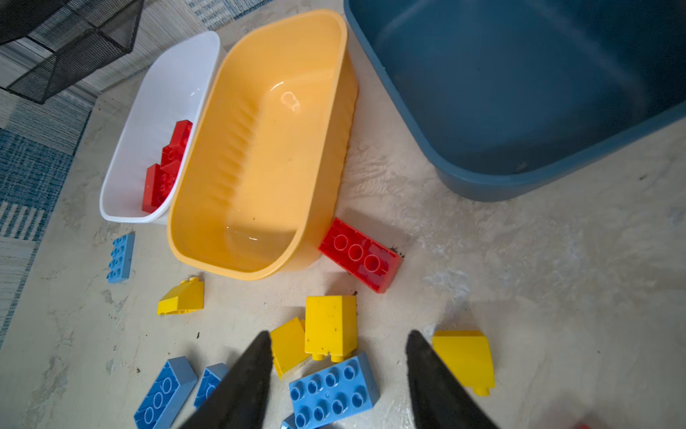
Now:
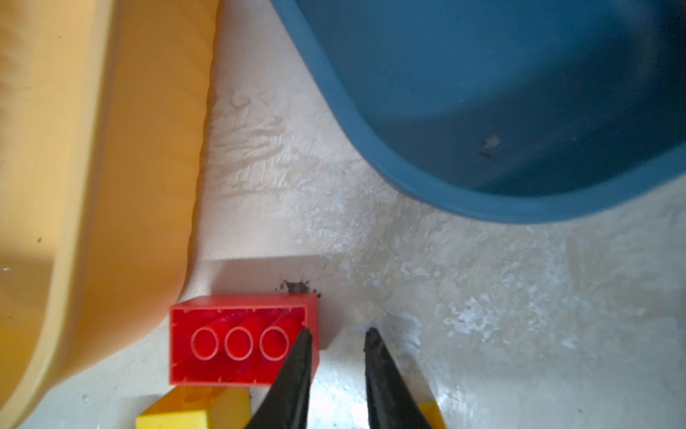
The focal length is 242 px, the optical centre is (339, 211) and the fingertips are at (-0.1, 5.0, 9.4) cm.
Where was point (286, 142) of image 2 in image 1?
[388, 168]
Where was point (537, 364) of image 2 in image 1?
[561, 313]
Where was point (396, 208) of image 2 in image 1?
[456, 206]
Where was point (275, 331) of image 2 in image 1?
[375, 258]
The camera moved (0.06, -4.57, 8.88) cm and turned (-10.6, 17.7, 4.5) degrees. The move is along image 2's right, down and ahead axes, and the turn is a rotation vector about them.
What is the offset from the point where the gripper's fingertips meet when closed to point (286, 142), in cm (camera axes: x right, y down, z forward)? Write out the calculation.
Same point in image 1: (388, 168)
Lens distortion: small
Corrected for the turn = (388, 168) rotated by (10.6, -17.7, -4.5) degrees = (307, 119)
Shift in y = 119 − 142 = -23 px
Pixels from centre = 119 − 211 = -92 px
Depth = (focal length × move down − pixels from centre × move ahead) / shift = (242 × (-4.57) − (-92) × 8.88) / (-23) = (-1105.94 − (-816.96)) / (-23) = -288.98 / (-23) = 12.6 cm
Right of the camera ≈ -2.8 cm
Down from the camera ≈ -3.4 cm
From the fingertips = (right, down, depth) − fingertips = (-2.8, -3.4, 12.6) − (-0.1, 5.0, 9.4) = (-2.7, -8.4, 3.2) cm
Between the fingers? no
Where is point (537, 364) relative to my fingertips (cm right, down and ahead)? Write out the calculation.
Same point in image 1: (561, 313)
Lens distortion: small
Corrected for the turn = (561, 313) rotated by (10.6, -17.7, -4.5) degrees = (448, 239)
Shift in y = 239 − 364 = -125 px
Pixels from centre = 239 − 211 = 28 px
Depth = (focal length × move down − pixels from centre × move ahead) / shift = (242 × (-4.57) − 28 × 8.88) / (-125) = (-1105.94 − 248.64) / (-125) = -1354.58 / (-125) = 10.8 cm
Right of the camera ≈ 8.9 cm
Down from the camera ≈ 6.4 cm
From the fingertips = (right, down, depth) − fingertips = (8.9, 6.4, 10.8) − (-0.1, 5.0, 9.4) = (9.0, 1.4, 1.4) cm
Between the fingers? no
